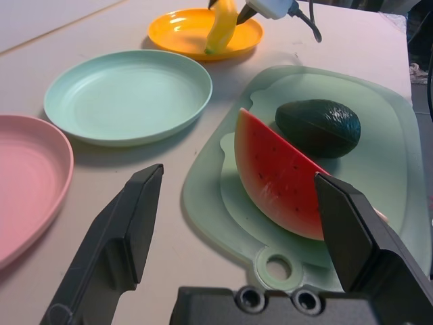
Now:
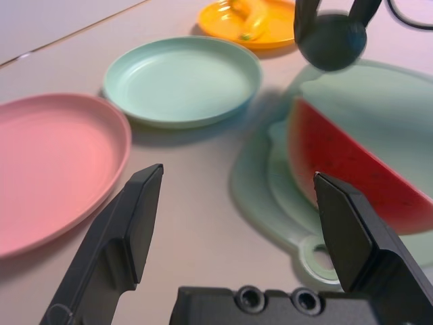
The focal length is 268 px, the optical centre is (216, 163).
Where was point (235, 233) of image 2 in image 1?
[188, 251]
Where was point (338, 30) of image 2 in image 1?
moved
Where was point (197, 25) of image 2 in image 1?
[148, 38]
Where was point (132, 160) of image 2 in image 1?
[77, 181]
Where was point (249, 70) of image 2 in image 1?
[199, 82]
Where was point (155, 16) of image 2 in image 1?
[103, 30]
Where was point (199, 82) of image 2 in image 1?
[150, 97]
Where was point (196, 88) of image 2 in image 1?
[146, 103]
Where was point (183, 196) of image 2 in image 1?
hidden
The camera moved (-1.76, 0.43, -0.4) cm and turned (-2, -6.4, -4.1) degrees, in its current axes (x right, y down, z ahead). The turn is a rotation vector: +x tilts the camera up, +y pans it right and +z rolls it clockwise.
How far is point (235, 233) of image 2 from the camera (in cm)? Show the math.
Match in image 1: (188, 251)
Lens distortion: small
Corrected for the turn = (188, 251) rotated by (2, 6.4, 4.1) degrees = (212, 239)
Parallax in x = 212 - 235 = -23 px
Pixels from centre = 212 - 216 = -4 px
Depth = (focal length × move right - pixels from centre × move ahead) / parallax = (268 × (-1.76) - (-4) × (-0.4)) / (-23) = (-471.68 - 1.6) / (-23) = -473.28 / (-23) = 20.6 cm
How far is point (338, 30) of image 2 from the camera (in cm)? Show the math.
Match in image 1: it moved, so can't triangulate
Estimated depth ≈ 25.4 cm
